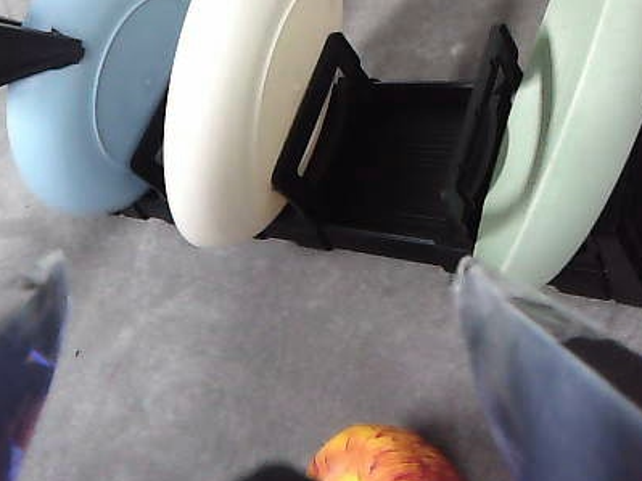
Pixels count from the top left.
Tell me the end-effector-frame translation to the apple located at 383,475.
0.048 m right, 0.158 m down, 0.107 m forward
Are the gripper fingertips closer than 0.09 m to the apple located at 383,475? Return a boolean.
False
